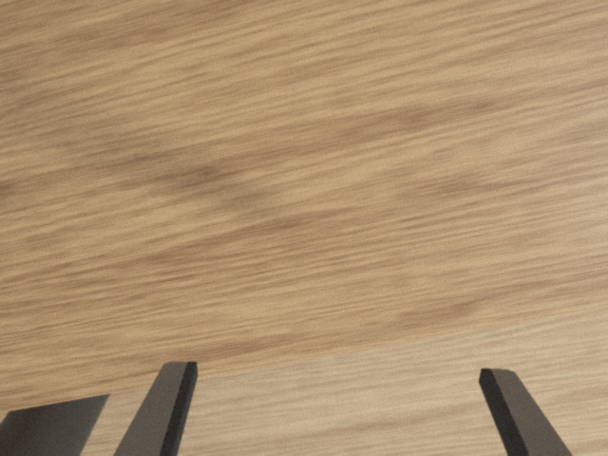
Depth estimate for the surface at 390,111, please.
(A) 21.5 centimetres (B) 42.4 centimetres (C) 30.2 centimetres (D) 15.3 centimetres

D

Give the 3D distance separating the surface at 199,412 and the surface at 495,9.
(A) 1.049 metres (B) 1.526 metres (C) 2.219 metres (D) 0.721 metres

A

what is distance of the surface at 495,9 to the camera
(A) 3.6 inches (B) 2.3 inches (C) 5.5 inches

C

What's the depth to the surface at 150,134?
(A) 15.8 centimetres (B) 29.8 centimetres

A

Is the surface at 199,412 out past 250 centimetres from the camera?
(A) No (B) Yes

A

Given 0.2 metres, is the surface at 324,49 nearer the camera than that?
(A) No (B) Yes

B

